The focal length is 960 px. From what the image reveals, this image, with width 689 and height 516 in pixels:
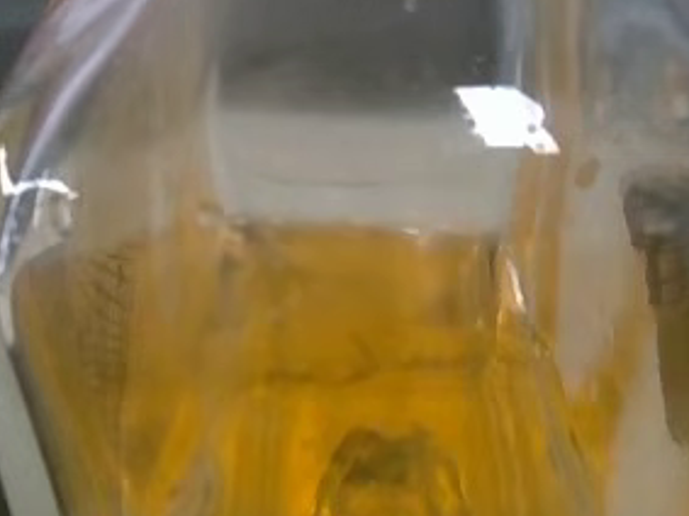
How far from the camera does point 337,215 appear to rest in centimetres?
9.6

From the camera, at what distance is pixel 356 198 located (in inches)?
3.81

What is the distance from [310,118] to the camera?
10.5 centimetres

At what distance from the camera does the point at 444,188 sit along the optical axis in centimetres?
9.7

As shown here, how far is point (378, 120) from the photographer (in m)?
0.103

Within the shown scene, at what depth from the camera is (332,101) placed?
10.7 cm
